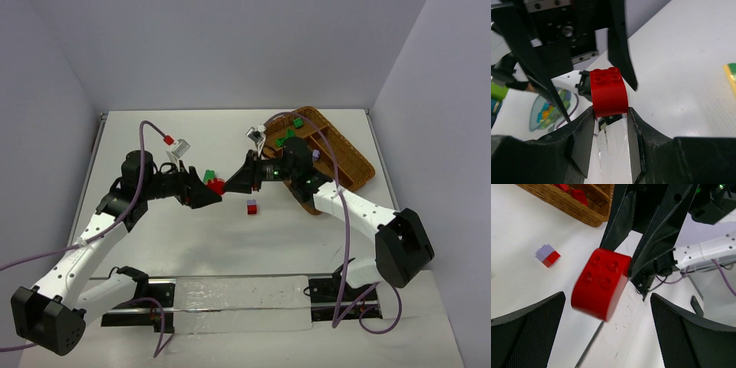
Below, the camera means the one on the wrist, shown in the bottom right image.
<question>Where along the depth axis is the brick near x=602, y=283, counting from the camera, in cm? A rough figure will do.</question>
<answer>11 centimeters.</answer>
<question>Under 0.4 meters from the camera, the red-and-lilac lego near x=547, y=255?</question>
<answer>Yes.</answer>
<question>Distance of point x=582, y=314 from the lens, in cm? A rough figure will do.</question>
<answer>39 centimeters.</answer>
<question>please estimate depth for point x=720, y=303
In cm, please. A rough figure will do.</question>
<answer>97 centimeters.</answer>
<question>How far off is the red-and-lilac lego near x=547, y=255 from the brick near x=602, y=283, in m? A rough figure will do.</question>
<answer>0.27 meters.</answer>
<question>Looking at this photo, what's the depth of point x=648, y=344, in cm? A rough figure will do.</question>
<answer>54 centimeters.</answer>
